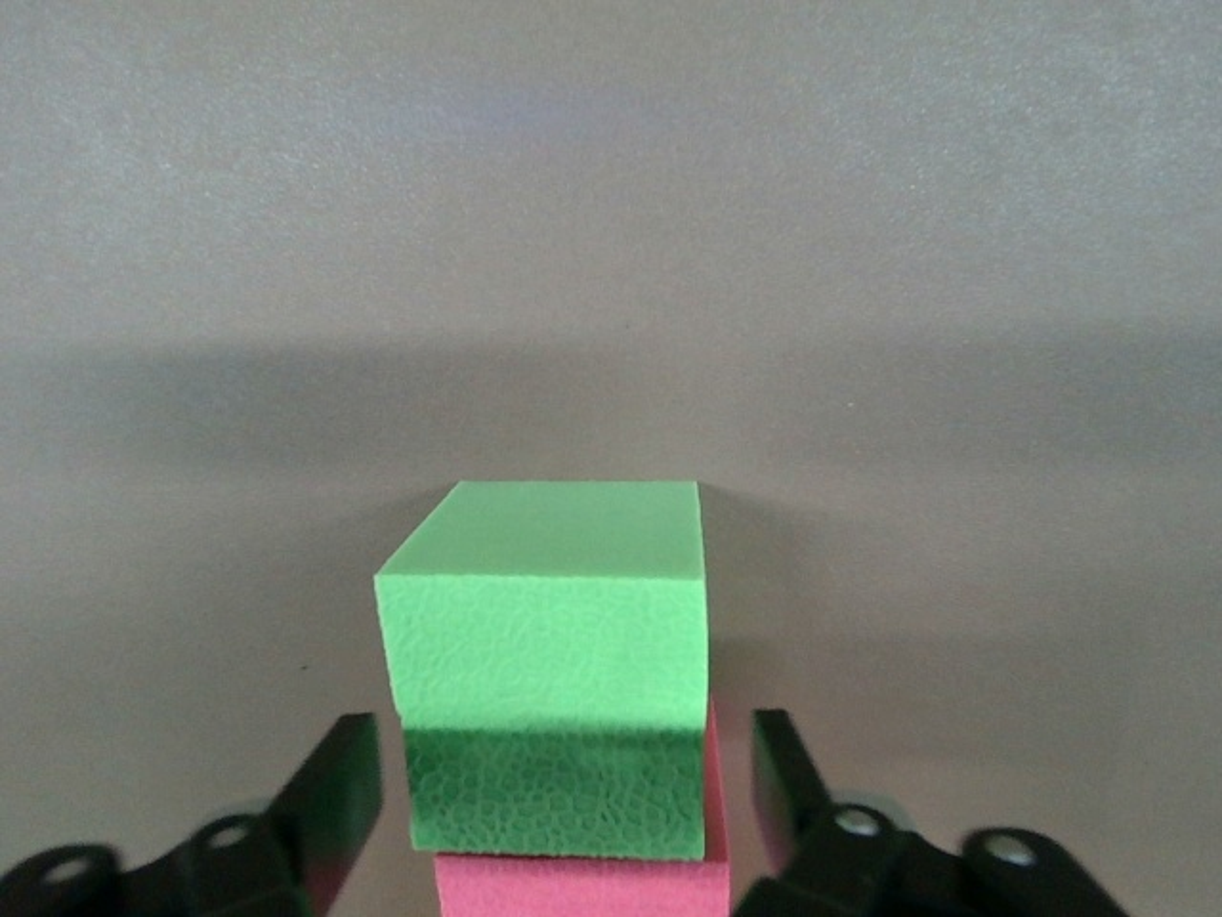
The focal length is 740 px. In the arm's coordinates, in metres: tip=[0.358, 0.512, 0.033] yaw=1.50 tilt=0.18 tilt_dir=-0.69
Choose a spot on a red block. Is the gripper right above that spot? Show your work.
Red block: pixel (583, 885)
Where the gripper would land: (566, 730)
Offset right in the picture ~ 0.007 m
Offset up in the picture ~ -0.014 m
Picture right, in the arm's axes = (cos(yaw), sin(yaw)) = (cos(1.50), sin(1.50)) = (0.071, 0.997)
Picture up, in the arm's axes = (-sin(yaw), cos(yaw)) = (-0.997, 0.071)
Move = offset right * picture right + offset up * picture up = 0.007 * (0.071, 0.997) + (-0.014) * (-0.997, 0.071) = (0.014, 0.006) m
Goal = tip + move = (0.358, 0.512) + (0.014, 0.006) = (0.372, 0.518) m
Distance to move = sqrt(0.014**2 + 0.006**2) = 0.015 m
Lined up (within 0.02 m)? 0.015 < 0.02, so yes
